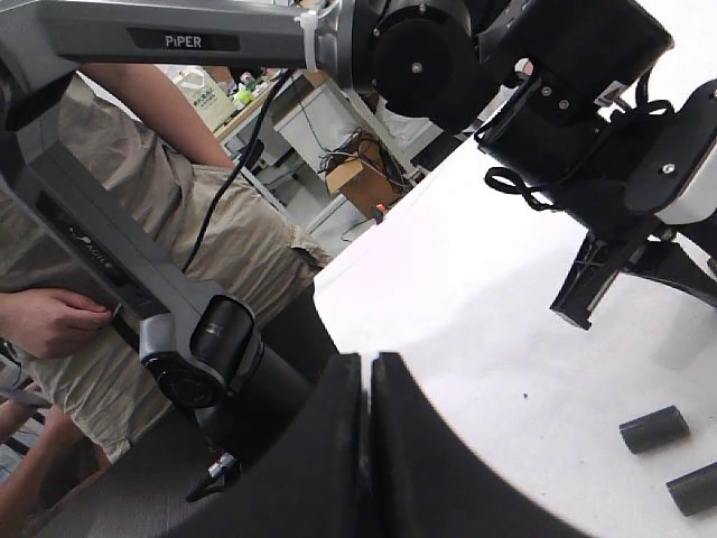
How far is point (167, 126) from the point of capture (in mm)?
799

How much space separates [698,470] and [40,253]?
2.344 ft

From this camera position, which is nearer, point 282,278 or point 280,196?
point 282,278

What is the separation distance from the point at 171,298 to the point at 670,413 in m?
0.37

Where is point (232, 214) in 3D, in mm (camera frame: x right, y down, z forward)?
(-199, -44, 828)

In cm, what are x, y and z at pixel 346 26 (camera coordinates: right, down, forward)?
(-1.0, -12.2, 31.1)

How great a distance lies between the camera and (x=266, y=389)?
508mm

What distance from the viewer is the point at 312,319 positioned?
70.6cm

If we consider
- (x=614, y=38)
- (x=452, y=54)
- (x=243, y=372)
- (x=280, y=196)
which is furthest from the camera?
(x=280, y=196)

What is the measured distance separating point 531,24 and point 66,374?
763 mm

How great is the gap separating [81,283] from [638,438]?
66.6cm

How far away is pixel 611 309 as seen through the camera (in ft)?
1.33

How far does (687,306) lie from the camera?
367mm

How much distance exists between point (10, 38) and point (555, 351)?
419 mm

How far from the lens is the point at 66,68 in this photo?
1.206ft

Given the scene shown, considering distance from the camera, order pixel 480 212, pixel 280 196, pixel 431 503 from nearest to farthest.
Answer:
pixel 431 503 → pixel 480 212 → pixel 280 196

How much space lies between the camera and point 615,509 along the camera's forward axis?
309 mm

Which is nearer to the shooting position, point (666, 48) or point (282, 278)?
point (666, 48)

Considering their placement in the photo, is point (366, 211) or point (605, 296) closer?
point (605, 296)

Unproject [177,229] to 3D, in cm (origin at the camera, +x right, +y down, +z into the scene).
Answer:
(-26.5, -2.1, 78.1)

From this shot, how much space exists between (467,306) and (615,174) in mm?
247

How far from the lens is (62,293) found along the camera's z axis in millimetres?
711

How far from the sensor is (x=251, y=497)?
2.65 inches
